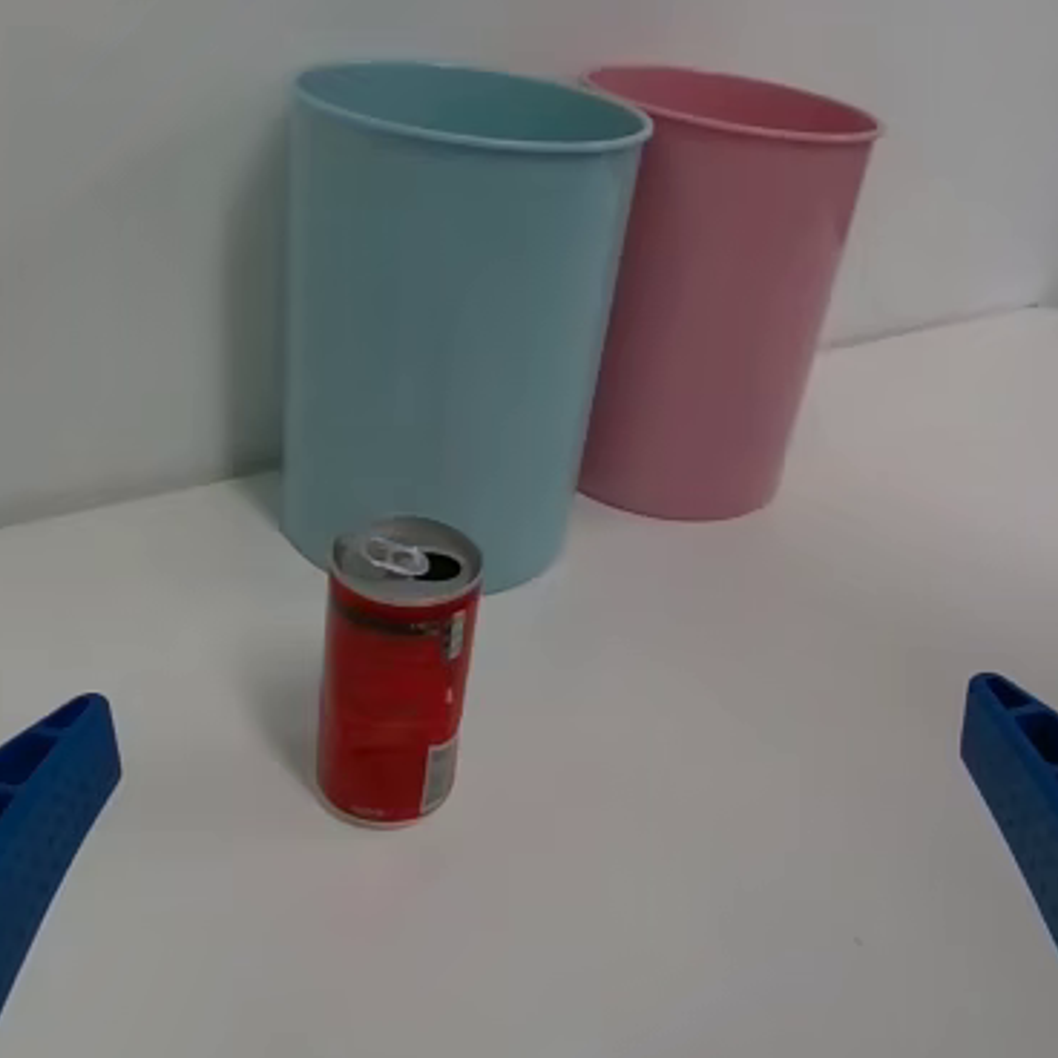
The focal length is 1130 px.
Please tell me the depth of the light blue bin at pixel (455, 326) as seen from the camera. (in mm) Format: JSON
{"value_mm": 481}
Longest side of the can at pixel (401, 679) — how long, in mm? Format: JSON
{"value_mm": 110}
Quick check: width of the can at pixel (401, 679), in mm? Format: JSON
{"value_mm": 48}
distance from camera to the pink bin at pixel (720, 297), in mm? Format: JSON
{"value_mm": 578}
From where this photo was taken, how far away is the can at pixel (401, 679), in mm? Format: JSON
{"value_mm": 377}
